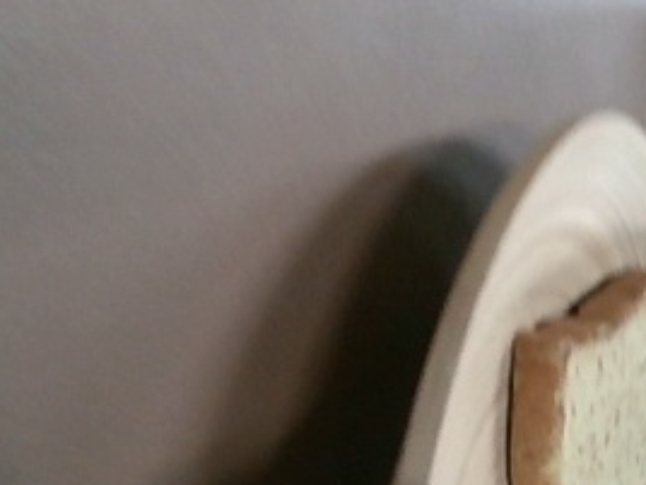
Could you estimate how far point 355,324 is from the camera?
245mm

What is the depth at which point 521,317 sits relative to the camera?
24.8 cm

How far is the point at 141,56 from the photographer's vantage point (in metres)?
0.175

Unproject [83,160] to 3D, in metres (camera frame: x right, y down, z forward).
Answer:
(-0.040, -0.014, 0.164)

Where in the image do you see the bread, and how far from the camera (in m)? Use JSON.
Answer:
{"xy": [613, 445], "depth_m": 0.287}

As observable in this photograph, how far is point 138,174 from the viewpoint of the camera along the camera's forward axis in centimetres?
17.6

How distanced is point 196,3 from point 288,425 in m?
0.096

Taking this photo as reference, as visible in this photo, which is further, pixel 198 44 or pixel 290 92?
pixel 290 92

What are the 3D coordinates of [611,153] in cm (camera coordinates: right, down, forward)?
(9.0, -2.8, 28.8)

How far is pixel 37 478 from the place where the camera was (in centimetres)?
15.7

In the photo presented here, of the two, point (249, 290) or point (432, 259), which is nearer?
point (249, 290)

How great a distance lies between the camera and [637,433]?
0.307 m

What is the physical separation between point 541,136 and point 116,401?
0.789ft

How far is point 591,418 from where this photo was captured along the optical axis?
10.42 inches

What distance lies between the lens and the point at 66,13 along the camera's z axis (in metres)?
0.160

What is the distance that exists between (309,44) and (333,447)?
10.0cm

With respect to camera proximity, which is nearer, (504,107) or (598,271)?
(598,271)

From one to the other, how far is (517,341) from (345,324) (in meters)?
0.046
